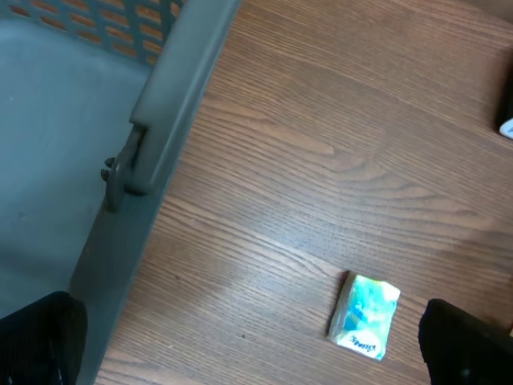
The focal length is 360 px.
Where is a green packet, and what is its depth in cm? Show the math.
Position in the image: (361, 324)
Edges: (354, 350), (374, 279)
Apparent size = √((374 - 354)² + (350 - 279)²) = 74 px
Actual size ≈ 7.2 cm
Distance from the camera = focal length × actual size / apparent size = 360 × 7.2 / 74 = 35.0 cm
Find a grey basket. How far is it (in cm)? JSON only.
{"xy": [34, 66], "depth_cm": 37.8}
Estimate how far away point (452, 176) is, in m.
0.418
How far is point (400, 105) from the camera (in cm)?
42.3
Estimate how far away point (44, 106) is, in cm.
37.4
